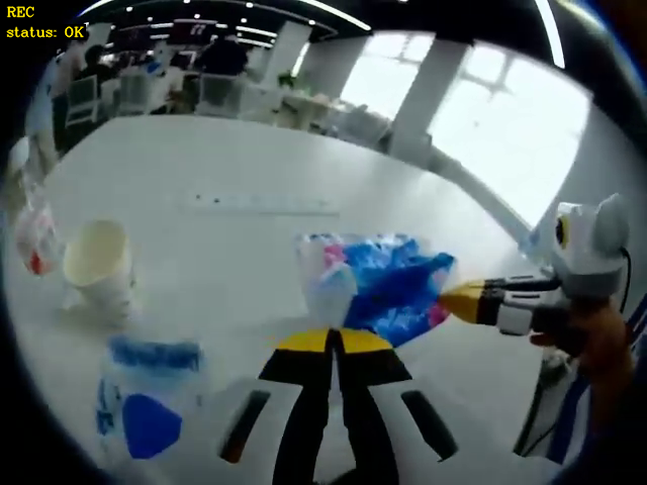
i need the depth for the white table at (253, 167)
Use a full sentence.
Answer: The white table at (253, 167) is at a depth of 42.8 cm.
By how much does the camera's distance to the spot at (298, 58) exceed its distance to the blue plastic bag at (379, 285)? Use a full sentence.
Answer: The extra depth of the spot at (298, 58) over the blue plastic bag at (379, 285) is 360.5 cm.
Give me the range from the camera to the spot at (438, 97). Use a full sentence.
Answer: In camera coordinates, the spot at (438, 97) has a depth of 203.8 cm.
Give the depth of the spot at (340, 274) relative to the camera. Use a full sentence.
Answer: The camera's distance to the spot at (340, 274) comes out to 13.6 cm.
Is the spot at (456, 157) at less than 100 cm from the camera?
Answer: No
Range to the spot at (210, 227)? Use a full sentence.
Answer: The picture puts the spot at (210, 227) at a depth of 25.7 cm.
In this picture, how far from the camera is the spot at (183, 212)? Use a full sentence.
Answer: The range from the camera to the spot at (183, 212) is 25.3 cm.
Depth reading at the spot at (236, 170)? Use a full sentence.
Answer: The range from the camera to the spot at (236, 170) is 39.2 cm.
